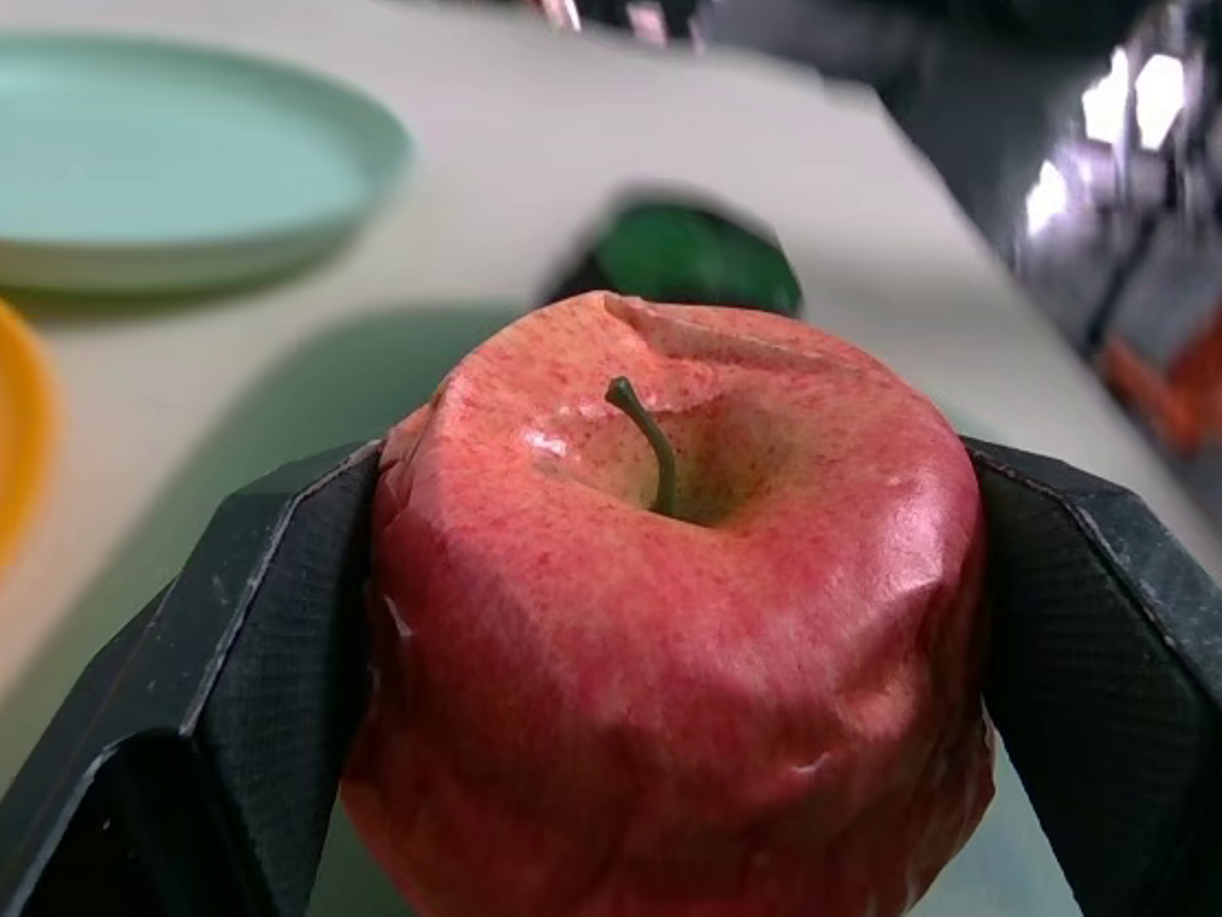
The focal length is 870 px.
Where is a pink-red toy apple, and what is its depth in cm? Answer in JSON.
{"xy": [706, 709], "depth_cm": 6.3}
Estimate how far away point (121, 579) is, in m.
0.152
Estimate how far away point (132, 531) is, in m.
0.162
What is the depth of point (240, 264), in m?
0.235
